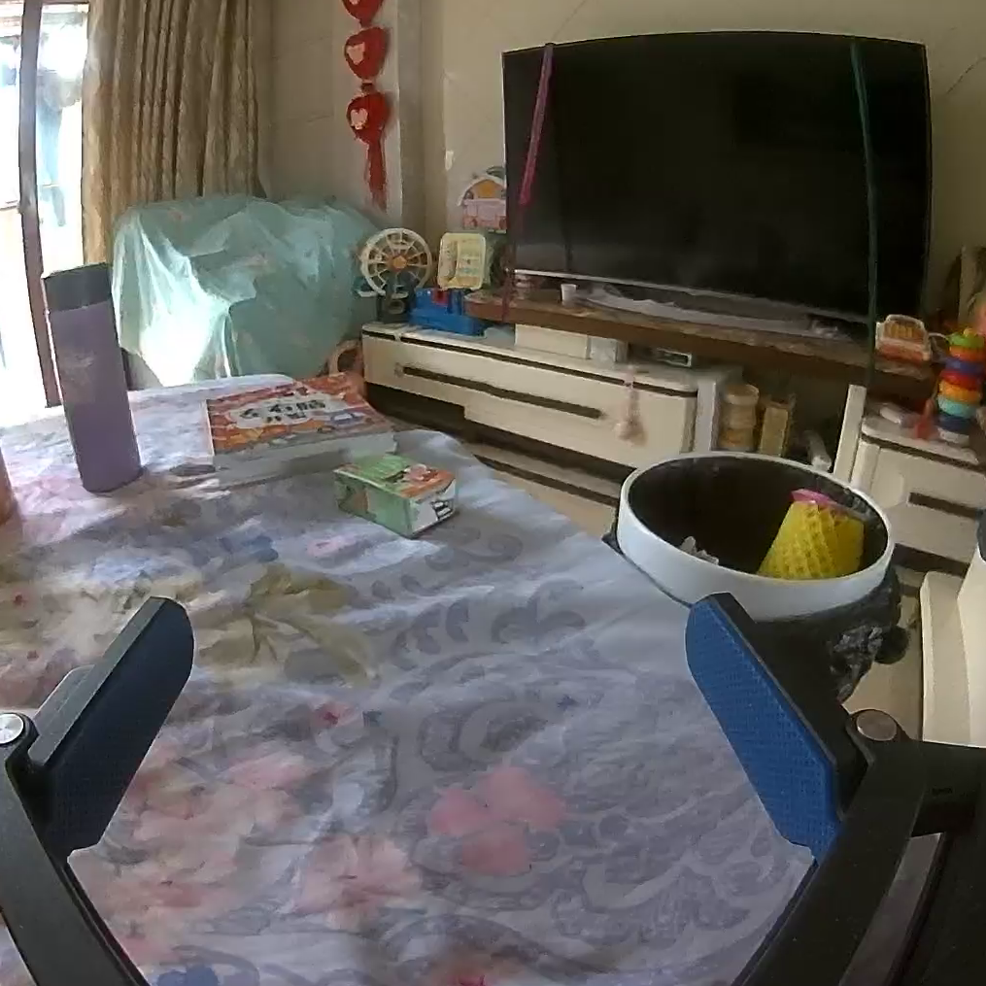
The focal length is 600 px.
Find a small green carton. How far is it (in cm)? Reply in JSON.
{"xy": [396, 493], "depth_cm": 39.4}
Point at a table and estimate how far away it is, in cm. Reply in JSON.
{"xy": [333, 685], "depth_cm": 26.1}
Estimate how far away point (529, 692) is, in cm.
25.5
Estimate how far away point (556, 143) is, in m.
1.517
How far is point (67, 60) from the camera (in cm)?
198.4
